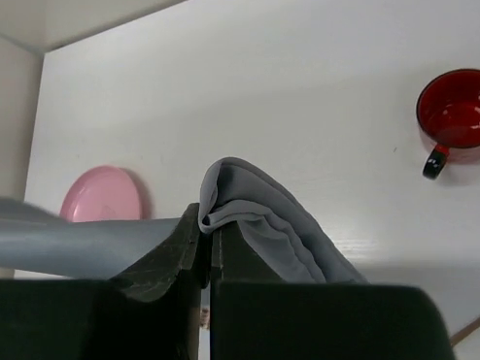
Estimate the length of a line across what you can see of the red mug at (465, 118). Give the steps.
True size ≈ 10.3 cm
Edge pixels: (460, 69), (471, 160)
Apparent size = √((471 − 460)² + (160 − 69)²) = 92 px
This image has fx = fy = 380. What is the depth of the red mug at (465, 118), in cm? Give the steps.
Distance from the camera = focal length × true size ÷ apparent size = 380 × 10.3 ÷ 92 = 42.5 cm
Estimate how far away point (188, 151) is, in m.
0.65
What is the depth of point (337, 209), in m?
0.51
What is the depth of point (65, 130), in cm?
81.4
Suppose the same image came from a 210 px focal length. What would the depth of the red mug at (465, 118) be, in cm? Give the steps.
Distance from the camera = focal length × true size ÷ apparent size = 210 × 10.3 ÷ 92 = 23.5 cm
